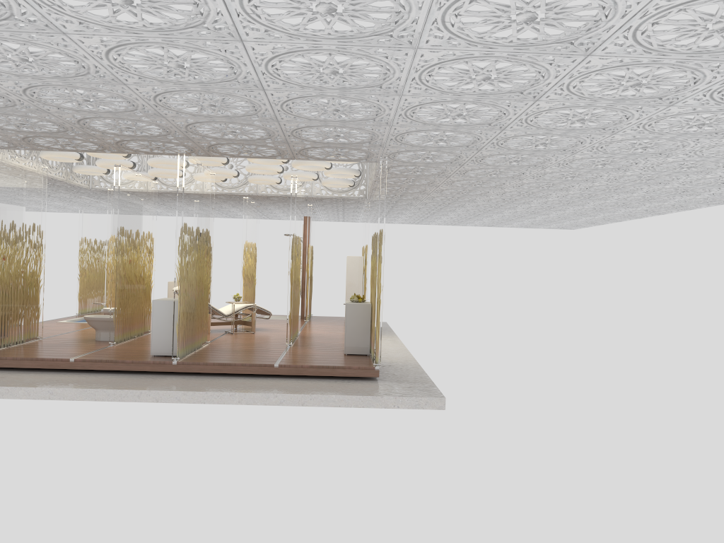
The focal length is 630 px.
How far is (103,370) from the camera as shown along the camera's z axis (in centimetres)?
791

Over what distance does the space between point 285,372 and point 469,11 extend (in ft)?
16.6

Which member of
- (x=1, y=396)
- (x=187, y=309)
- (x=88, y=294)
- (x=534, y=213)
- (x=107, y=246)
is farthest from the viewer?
(x=534, y=213)

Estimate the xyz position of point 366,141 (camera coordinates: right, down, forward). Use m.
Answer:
(0.06, -1.61, 7.78)

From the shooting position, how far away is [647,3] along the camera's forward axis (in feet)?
11.9

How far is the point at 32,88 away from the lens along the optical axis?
5805 millimetres

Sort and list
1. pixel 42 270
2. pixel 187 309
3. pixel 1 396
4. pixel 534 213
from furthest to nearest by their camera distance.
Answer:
pixel 534 213
pixel 42 270
pixel 187 309
pixel 1 396

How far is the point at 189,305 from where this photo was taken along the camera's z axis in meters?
8.22

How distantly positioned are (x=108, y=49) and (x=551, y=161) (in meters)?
6.09

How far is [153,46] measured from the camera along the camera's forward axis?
458 cm

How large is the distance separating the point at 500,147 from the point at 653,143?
1758mm

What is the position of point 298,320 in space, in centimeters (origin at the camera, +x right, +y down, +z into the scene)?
(-109, 83, 1065)

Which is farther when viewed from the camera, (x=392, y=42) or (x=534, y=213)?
(x=534, y=213)

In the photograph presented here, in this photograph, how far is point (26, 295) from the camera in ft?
29.3

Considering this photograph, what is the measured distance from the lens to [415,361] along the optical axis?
9.50 meters

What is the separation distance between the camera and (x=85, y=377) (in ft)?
24.1

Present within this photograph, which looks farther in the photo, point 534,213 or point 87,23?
point 534,213

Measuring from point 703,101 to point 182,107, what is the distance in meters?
4.92

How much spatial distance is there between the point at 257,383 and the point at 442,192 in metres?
6.62

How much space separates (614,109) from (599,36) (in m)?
1.96

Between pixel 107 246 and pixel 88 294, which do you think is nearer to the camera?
pixel 107 246

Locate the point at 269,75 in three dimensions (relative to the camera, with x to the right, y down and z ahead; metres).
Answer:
(-0.77, -1.63, 5.19)

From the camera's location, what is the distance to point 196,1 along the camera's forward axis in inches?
151
